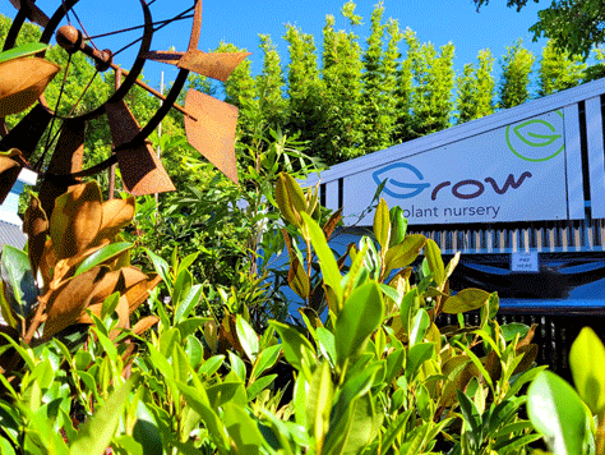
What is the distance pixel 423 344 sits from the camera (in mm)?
386

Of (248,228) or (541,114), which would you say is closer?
(248,228)

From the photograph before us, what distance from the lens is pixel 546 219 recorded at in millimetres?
5398

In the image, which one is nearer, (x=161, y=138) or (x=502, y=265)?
(x=161, y=138)

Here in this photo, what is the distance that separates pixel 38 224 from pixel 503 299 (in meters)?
6.16

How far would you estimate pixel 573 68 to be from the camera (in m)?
17.3

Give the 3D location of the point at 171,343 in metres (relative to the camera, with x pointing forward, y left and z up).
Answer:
(0.35, 0.09, -0.08)

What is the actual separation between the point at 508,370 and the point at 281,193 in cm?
27

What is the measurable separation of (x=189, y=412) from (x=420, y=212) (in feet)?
18.0

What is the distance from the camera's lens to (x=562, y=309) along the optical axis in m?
5.45

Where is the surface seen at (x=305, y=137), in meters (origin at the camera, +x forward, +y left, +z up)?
(16.48, -0.09, 2.77)

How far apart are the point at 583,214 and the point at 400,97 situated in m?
12.8

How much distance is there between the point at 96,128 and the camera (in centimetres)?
1193

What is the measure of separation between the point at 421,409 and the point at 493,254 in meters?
5.96

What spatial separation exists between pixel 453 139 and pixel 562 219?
131cm

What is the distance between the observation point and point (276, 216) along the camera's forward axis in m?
1.47

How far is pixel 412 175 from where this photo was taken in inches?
225

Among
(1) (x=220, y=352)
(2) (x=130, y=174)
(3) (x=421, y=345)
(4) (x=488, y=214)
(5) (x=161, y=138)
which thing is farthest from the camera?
(4) (x=488, y=214)

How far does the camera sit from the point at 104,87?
15.9m

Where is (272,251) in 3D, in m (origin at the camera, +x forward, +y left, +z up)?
(1.15, 0.07, -0.05)

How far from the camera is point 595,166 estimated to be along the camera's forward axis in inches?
212

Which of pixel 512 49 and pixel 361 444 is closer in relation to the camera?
pixel 361 444

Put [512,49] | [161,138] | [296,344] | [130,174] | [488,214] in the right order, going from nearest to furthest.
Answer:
[296,344] < [130,174] < [161,138] < [488,214] < [512,49]
